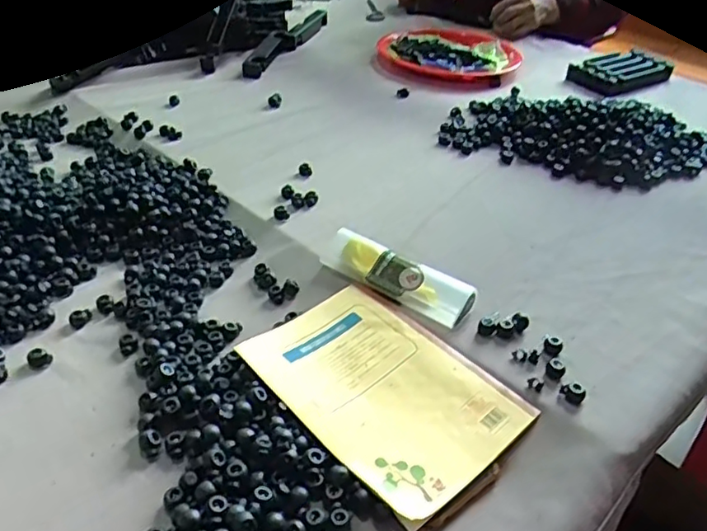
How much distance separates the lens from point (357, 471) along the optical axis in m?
0.430

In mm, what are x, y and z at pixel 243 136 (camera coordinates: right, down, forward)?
(-154, -181, 861)

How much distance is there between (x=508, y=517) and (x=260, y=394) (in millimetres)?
202

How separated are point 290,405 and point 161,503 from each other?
11.3cm

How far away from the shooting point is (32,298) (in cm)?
57.0

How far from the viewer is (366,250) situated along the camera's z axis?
0.605 metres

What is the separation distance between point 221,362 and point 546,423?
0.878 feet

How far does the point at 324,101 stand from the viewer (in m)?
1.002

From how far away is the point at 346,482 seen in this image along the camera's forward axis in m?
0.427

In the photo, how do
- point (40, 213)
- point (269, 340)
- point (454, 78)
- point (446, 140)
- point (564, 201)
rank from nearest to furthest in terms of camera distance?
point (269, 340) → point (40, 213) → point (564, 201) → point (446, 140) → point (454, 78)

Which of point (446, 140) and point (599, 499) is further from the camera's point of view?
point (446, 140)

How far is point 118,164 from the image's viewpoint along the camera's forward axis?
0.786m

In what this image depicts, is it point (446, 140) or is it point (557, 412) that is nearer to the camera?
point (557, 412)

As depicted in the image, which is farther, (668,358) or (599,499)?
(668,358)

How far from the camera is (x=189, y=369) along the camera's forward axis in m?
0.512

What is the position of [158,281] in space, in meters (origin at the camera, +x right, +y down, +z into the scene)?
(-0.191, 0.016, 0.601)

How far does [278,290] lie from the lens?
59.8 centimetres

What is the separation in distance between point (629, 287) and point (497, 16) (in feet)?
3.009

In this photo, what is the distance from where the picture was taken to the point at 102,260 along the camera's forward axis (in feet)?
2.105

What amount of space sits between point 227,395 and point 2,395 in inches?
7.17

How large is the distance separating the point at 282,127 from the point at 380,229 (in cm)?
30.7

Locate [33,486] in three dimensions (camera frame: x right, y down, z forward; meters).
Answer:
(-0.223, 0.154, 0.428)

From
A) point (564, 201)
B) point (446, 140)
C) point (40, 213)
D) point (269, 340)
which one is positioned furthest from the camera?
point (446, 140)
